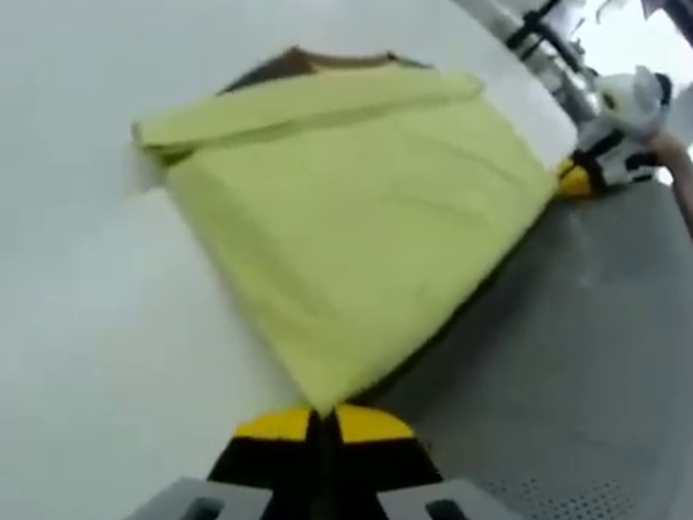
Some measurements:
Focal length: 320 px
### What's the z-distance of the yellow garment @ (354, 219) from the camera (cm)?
Depth: 16.8 cm.

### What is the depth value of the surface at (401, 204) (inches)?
Roughly 7.4 in from the viewpoint.

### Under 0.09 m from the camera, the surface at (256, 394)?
No.

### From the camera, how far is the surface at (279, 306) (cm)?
Roughly 13.3 cm from the viewpoint.

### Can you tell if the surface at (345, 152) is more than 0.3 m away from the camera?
No.

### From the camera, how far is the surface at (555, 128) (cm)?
The depth is 47.8 cm.

